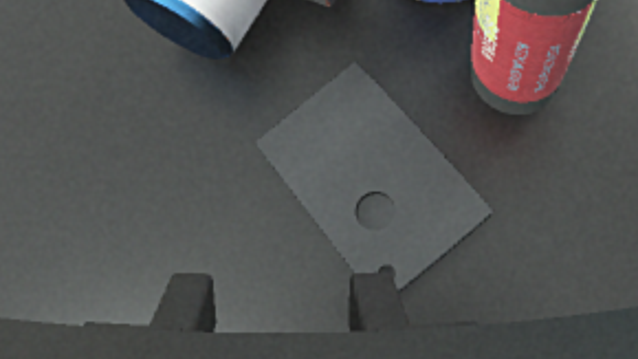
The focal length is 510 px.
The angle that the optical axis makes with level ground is 70°.
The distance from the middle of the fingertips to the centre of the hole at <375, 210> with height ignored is 42 mm.
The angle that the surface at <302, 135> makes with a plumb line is 90°.
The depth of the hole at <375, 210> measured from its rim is 5 mm.
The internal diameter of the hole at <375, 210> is 17 mm.
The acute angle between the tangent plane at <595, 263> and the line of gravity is 90°.
